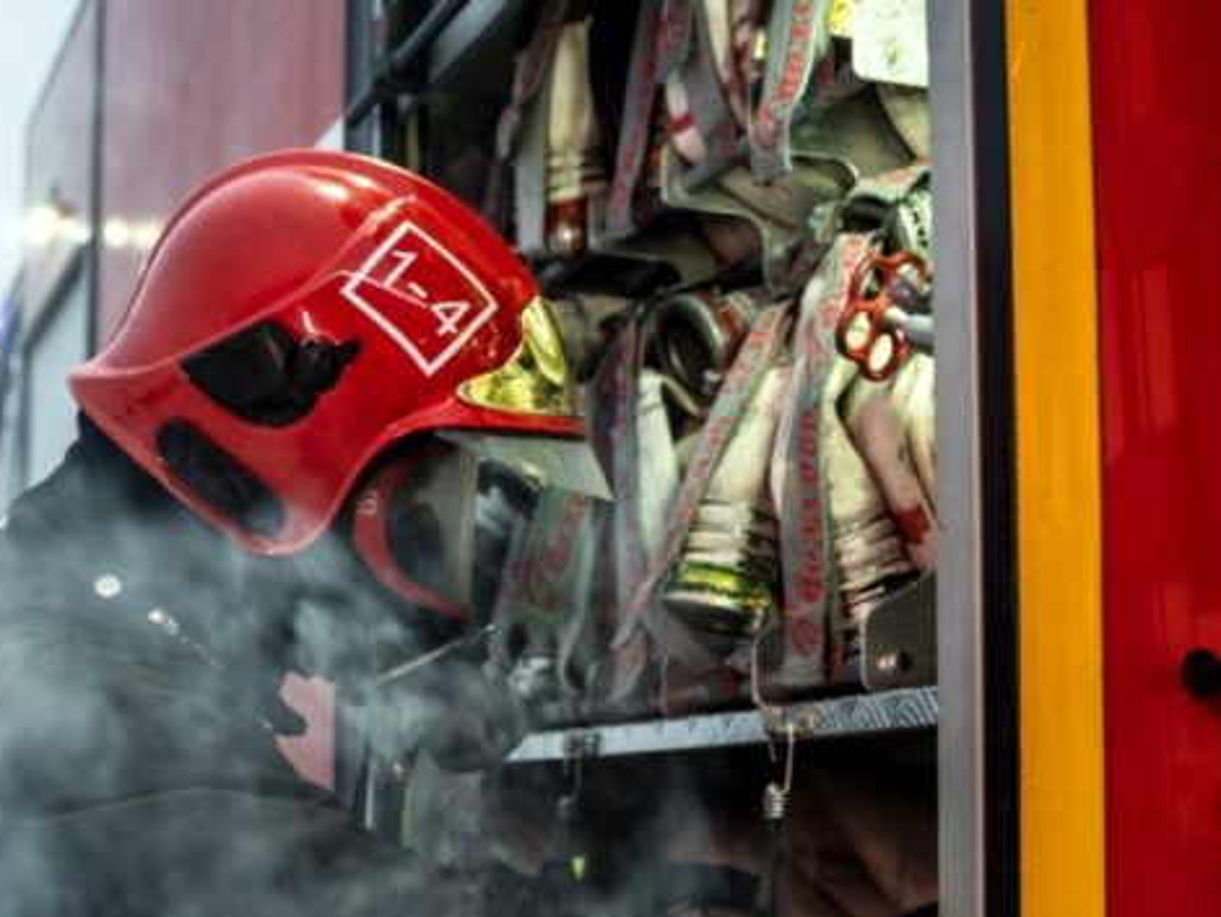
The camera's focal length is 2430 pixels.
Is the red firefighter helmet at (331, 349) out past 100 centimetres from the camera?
Yes
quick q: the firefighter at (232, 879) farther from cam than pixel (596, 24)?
No
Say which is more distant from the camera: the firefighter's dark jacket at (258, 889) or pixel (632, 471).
Pixel (632, 471)
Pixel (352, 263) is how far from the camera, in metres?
1.577 metres
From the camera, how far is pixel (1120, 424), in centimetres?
117.5 centimetres
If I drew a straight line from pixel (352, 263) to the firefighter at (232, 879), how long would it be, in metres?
0.479 metres
